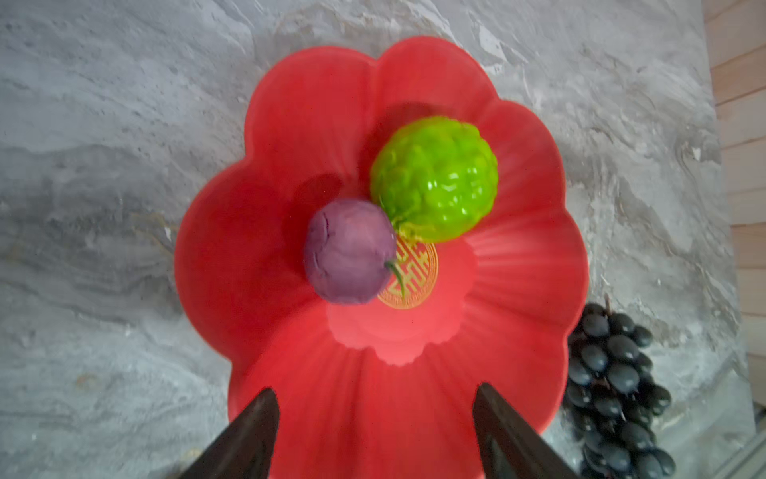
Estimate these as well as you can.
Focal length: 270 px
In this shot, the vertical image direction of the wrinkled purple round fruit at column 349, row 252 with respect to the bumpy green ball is down.
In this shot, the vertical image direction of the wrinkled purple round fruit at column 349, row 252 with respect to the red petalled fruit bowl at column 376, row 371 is up.
